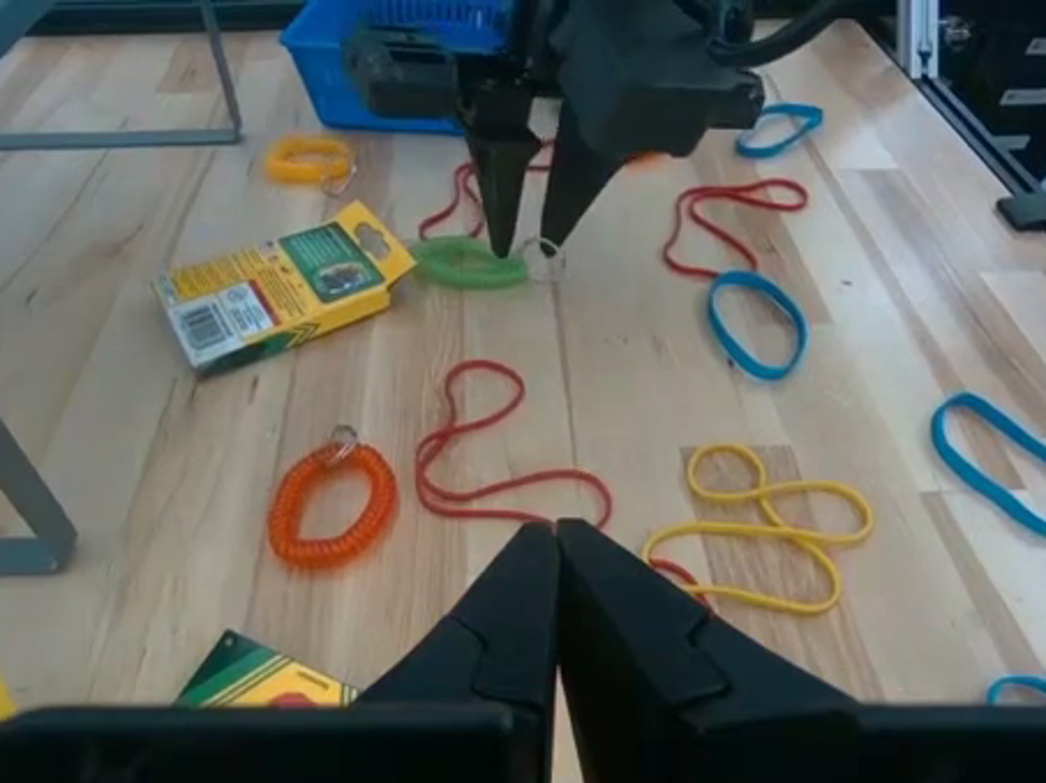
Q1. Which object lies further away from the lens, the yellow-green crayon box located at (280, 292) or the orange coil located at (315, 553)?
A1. the yellow-green crayon box

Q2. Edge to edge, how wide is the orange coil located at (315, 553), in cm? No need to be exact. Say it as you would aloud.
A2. five centimetres

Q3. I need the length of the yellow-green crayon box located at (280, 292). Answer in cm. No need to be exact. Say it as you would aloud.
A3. twelve centimetres

